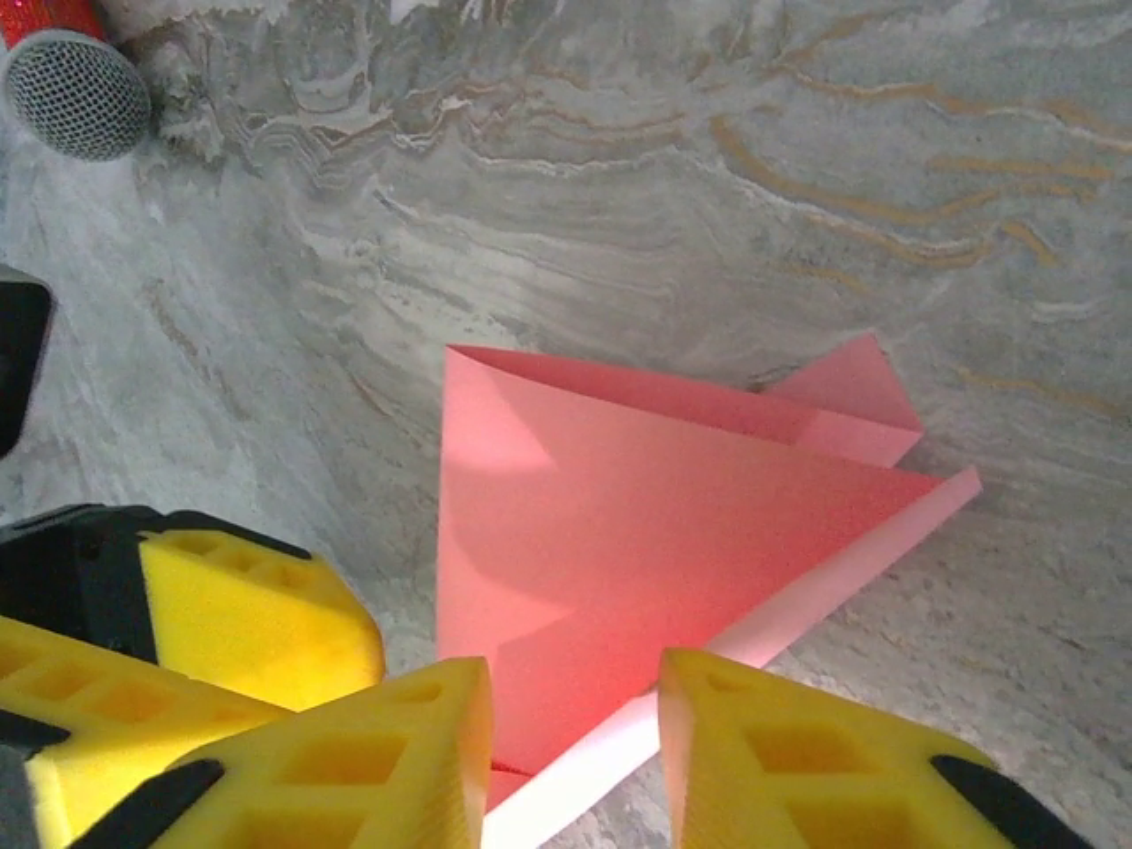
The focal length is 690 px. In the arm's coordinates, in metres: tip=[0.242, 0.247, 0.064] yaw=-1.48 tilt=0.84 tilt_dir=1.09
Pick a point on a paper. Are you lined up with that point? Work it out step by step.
Paper: at (657, 531)
Where the gripper would land if lowered vertically: (705, 627)
Gap right in the picture ≈ -0.006 m
Gap up in the picture ≈ 0.017 m
Picture right, in the arm's axes = (cos(yaw), sin(yaw)) = (cos(-1.48), sin(-1.48)) = (0.091, -0.996)
Picture up, in the arm's axes = (-sin(yaw), cos(yaw)) = (0.996, 0.091)
Move = gap right × picture right + gap up × picture up = -0.006 × (0.091, -0.996) + 0.017 × (0.996, 0.091) = (0.016, 0.008) m
Target = tip + move = (0.242, 0.247) + (0.016, 0.008) = (0.258, 0.255) m
Distance to move = √(0.016² + 0.008²) = 0.018 m
Lined up (within 0.02 m)? 0.018 < 0.02, so yes
